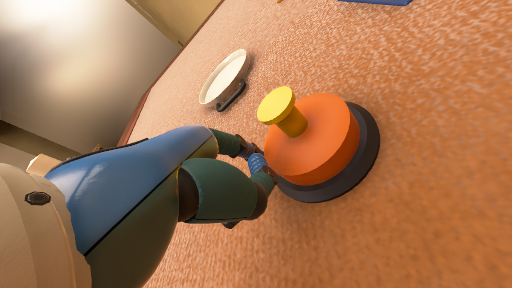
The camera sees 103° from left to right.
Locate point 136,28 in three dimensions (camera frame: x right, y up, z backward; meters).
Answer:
(-1.261, 1.219, -2.170)

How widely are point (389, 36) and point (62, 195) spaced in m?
0.28

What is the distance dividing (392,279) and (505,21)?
197 millimetres

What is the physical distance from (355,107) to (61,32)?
2.96 m

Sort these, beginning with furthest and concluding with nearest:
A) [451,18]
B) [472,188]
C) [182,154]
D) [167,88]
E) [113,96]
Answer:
[113,96] → [167,88] → [451,18] → [472,188] → [182,154]

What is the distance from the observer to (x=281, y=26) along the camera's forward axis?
432 mm

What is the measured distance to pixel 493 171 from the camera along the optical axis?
113mm

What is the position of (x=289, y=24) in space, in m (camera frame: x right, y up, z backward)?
(0.067, 0.238, -0.409)

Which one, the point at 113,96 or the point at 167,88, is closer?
the point at 167,88

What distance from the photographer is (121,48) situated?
224.2cm

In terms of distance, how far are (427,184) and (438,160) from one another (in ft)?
0.06

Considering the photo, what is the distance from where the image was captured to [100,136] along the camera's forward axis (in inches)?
108.79

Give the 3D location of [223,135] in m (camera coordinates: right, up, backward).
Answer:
(-0.024, 0.006, -0.152)

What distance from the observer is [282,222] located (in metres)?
0.19

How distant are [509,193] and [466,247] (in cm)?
3.5

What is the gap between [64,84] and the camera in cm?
231.6

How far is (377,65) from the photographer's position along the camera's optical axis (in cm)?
20.6

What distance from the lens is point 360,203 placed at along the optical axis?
5.91 inches

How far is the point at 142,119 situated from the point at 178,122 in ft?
1.94

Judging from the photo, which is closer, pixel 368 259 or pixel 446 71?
pixel 368 259

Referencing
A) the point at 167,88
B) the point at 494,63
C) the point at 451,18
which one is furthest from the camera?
the point at 167,88

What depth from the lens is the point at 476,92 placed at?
138 mm

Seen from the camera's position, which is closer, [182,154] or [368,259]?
[182,154]
